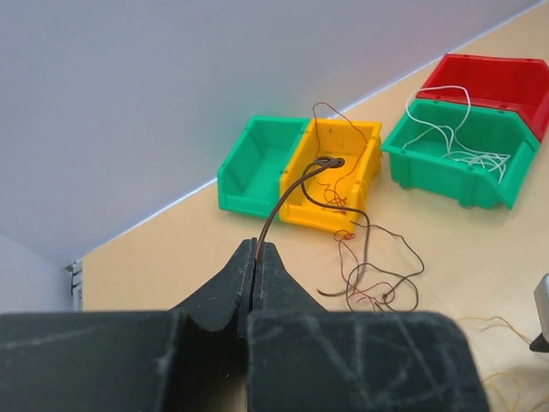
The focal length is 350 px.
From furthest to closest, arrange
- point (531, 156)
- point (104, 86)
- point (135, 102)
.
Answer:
point (135, 102) > point (104, 86) > point (531, 156)

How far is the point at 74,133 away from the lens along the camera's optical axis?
1.789ft

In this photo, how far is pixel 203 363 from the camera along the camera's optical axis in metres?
0.050

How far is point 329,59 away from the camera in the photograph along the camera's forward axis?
628 millimetres

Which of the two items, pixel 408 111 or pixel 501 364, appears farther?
pixel 408 111

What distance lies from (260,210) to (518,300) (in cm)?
36.3

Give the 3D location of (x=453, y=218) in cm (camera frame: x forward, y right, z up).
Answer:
(49.2, 25.3, -1.7)

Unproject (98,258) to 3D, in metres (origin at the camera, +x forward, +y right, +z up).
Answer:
(0.674, -0.343, -0.102)

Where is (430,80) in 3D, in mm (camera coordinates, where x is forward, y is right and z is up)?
(562, 250, 202)

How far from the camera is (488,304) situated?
41.2 cm

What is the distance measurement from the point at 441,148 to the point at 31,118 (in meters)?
0.629

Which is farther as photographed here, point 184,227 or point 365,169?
point 184,227

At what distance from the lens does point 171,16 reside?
48.9 centimetres

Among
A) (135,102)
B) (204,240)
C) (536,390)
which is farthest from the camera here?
(204,240)

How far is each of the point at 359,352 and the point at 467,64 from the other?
67.1 cm

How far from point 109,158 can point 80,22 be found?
0.697ft

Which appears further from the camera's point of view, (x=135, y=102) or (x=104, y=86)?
(x=135, y=102)

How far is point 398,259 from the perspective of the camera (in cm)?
48.1

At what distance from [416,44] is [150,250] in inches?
25.24

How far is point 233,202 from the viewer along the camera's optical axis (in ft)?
1.943

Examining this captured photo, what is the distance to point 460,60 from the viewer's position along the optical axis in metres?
0.575

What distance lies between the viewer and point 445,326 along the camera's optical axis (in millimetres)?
33

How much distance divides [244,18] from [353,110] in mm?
279
